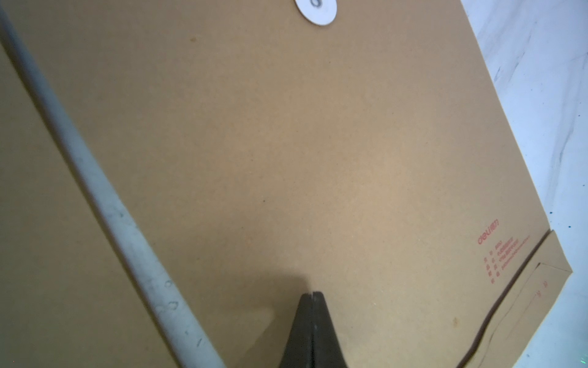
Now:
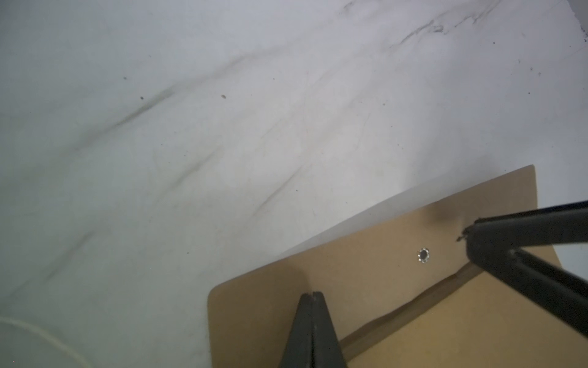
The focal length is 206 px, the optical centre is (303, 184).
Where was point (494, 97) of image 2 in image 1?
out of view
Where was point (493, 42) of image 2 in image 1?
out of view
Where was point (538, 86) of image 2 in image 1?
out of view
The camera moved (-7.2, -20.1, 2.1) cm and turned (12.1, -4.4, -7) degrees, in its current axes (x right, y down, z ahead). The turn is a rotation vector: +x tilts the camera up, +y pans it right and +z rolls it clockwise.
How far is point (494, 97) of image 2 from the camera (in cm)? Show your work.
Match in image 1: out of view, so can't triangulate
Depth by eye ≈ 17.9 cm
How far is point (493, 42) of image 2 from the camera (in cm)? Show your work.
Match in image 1: out of view, so can't triangulate
Depth by eye ≈ 19.9 cm
